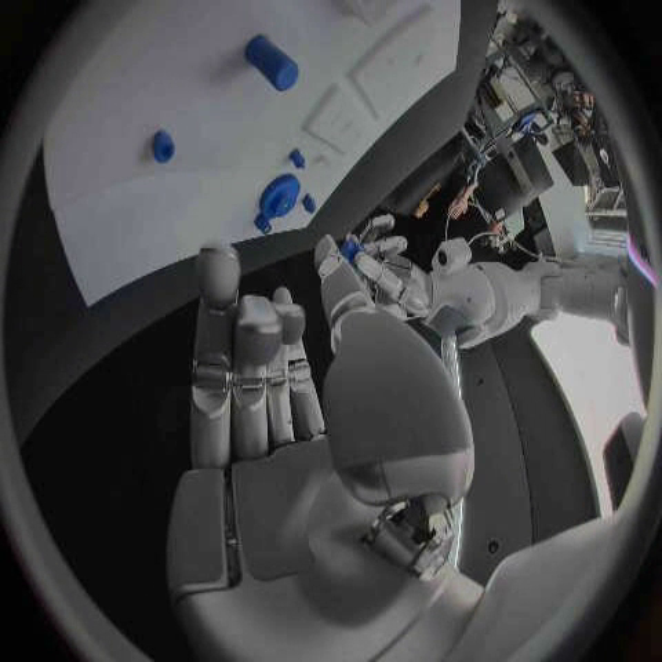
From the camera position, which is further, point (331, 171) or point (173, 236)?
point (331, 171)

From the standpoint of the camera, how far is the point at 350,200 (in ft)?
1.455

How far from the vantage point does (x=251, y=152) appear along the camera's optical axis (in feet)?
0.441

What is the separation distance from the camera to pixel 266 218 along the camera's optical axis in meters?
0.231

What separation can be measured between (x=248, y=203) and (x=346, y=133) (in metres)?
0.144

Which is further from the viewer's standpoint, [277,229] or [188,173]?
[277,229]

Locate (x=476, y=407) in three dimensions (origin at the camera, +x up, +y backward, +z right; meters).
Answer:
(-0.622, -1.448, 1.524)

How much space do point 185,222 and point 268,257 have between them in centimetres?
25.5

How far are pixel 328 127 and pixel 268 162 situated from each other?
7.5 centimetres

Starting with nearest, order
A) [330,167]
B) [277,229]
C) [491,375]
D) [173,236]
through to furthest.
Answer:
[173,236] → [330,167] → [277,229] → [491,375]

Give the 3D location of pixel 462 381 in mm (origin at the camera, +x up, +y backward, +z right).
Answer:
(-470, -1782, 1592)

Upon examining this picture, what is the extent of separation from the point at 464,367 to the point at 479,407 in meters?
0.582

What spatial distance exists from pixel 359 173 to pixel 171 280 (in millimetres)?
372

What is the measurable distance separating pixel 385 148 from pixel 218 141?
32.8 centimetres

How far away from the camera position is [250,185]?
172 millimetres

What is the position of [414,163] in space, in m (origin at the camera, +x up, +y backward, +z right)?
(0.425, -0.460, 0.281)

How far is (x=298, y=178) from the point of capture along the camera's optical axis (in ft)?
0.724

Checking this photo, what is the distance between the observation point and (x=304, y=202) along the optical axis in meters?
0.275

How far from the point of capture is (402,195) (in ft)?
4.043

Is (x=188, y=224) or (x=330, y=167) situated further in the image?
(x=330, y=167)

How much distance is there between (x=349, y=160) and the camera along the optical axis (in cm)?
26.0

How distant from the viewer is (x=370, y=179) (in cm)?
39.6

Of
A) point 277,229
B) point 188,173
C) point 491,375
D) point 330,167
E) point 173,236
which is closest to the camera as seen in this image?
point 188,173
